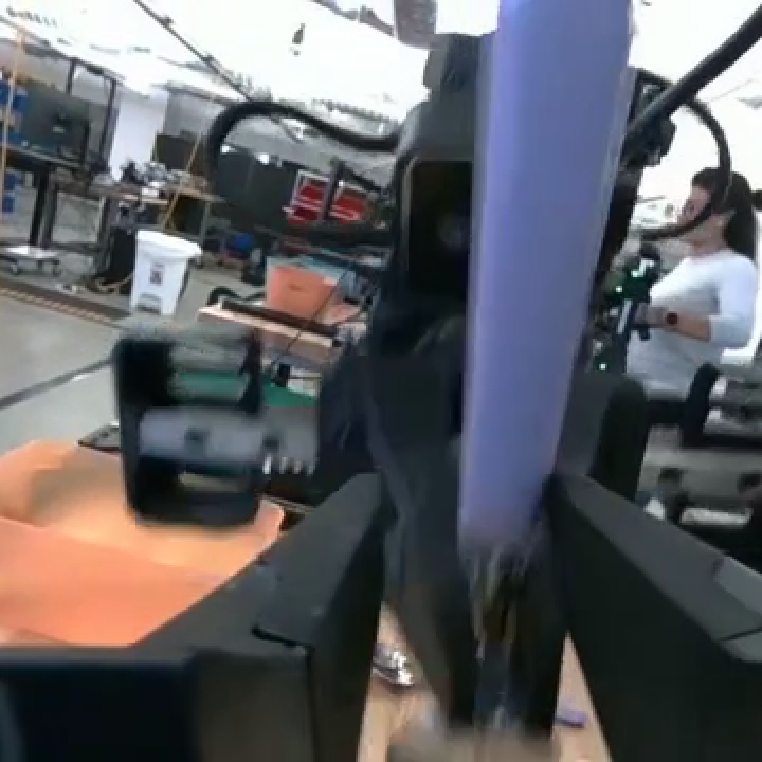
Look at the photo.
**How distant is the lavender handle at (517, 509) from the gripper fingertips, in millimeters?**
7 millimeters

